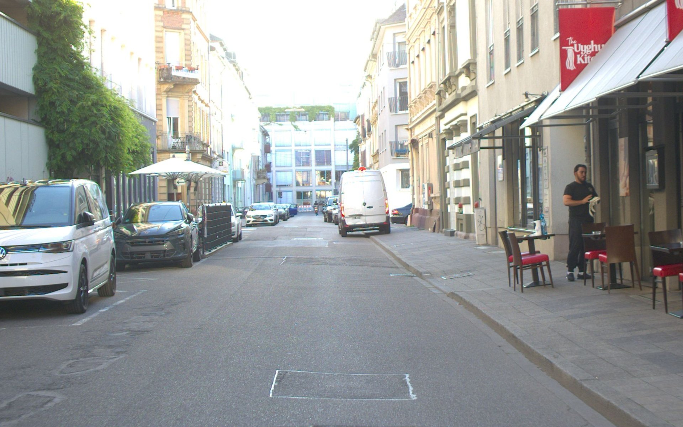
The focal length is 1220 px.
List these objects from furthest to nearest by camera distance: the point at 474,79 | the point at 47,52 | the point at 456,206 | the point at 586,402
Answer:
the point at 456,206 → the point at 474,79 → the point at 47,52 → the point at 586,402

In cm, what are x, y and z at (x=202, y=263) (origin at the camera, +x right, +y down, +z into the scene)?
(-320, 126, 2857)

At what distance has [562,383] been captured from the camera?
10.4 meters

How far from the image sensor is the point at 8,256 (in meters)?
15.8

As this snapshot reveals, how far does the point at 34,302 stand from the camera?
16.1 meters

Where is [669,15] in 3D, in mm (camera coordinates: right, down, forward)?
(3981, -2318, 14691)

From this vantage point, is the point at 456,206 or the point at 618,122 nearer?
the point at 618,122

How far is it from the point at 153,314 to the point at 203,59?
59577mm

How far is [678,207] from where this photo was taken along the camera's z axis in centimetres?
1532

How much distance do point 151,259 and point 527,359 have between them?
16953mm

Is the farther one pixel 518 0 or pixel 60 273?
pixel 518 0

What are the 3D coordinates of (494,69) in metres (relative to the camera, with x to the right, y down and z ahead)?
(4.07, -3.62, 31.95)

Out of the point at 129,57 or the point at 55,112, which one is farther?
the point at 129,57

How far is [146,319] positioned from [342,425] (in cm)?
771

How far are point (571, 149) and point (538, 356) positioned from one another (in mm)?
11829

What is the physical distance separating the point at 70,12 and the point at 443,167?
63.6ft

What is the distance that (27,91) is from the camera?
101 feet

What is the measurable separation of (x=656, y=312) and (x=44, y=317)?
8.12m

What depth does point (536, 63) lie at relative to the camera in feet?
83.6

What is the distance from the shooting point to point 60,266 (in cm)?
1604

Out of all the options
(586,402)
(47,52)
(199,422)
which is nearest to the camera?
(199,422)

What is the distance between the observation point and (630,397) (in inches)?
349

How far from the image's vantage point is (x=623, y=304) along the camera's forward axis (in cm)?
1470
